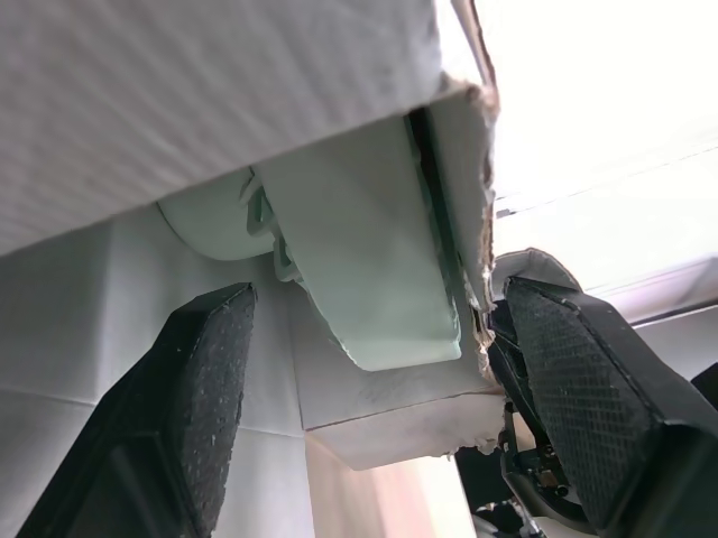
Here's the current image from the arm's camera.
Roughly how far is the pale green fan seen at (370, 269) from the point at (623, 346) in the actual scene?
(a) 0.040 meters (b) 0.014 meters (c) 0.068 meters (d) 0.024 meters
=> (a)
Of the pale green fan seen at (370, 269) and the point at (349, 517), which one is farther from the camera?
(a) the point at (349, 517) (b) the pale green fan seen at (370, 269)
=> (a)
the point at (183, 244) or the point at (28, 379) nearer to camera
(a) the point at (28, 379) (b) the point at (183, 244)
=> (a)
